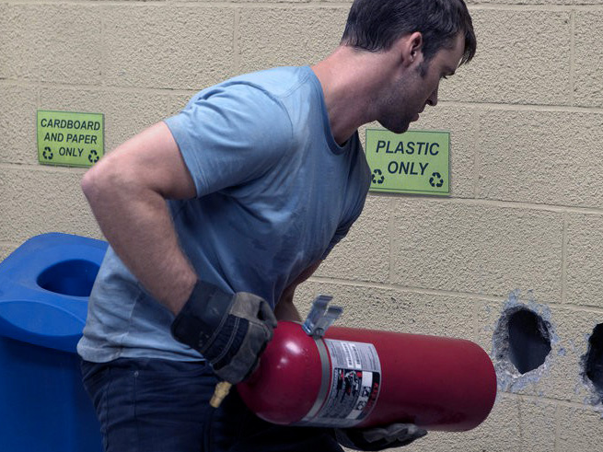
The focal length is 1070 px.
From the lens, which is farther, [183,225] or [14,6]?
[14,6]

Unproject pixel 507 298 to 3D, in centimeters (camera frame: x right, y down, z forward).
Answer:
(56, 20, 288)

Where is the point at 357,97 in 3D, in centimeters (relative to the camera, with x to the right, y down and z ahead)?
(11, -25, 209)

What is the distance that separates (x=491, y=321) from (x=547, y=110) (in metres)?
0.59

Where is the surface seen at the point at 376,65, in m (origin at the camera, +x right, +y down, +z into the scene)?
(0.15, -0.31, 2.09)

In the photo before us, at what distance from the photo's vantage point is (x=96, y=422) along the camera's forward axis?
2889 millimetres

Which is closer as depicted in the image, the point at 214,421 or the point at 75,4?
the point at 214,421

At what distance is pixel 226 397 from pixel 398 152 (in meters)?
1.10

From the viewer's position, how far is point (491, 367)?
2.25 meters

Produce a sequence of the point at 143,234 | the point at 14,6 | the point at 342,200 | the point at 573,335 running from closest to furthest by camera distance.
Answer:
the point at 143,234
the point at 342,200
the point at 573,335
the point at 14,6

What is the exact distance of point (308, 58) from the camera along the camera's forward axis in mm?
3013

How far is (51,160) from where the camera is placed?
3.39 meters

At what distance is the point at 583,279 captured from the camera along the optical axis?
2788 mm

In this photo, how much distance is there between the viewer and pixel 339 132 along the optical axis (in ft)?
6.90

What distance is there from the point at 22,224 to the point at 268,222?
165 cm

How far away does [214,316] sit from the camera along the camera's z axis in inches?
73.7

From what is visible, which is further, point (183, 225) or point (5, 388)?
point (5, 388)

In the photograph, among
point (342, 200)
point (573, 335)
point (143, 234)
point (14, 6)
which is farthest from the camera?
point (14, 6)

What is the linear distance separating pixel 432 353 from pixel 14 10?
76.1 inches

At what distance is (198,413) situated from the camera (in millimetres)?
2072

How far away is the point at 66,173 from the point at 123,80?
362 millimetres

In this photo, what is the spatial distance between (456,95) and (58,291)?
1236 millimetres

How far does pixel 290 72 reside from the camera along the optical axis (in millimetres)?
2052
